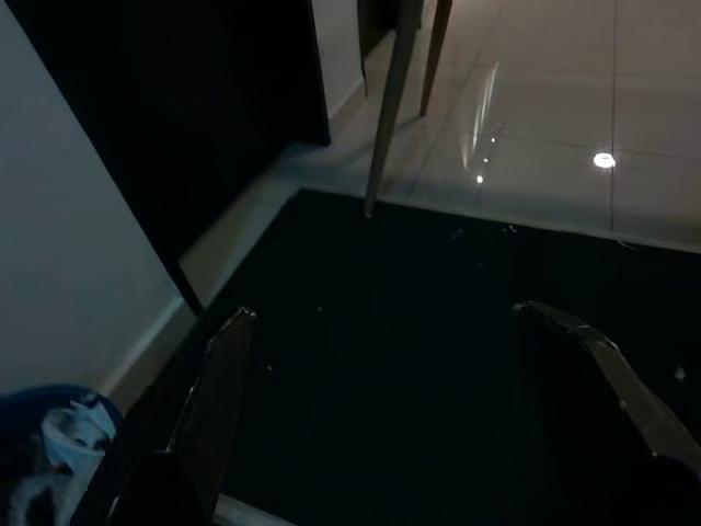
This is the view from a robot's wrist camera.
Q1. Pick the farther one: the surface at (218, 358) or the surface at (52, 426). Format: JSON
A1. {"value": "surface at (52, 426)"}

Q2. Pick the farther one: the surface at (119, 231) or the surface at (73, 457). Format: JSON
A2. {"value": "surface at (119, 231)"}

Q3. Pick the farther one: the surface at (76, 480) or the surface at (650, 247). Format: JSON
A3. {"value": "surface at (650, 247)"}

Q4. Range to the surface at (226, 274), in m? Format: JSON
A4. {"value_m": 1.145}

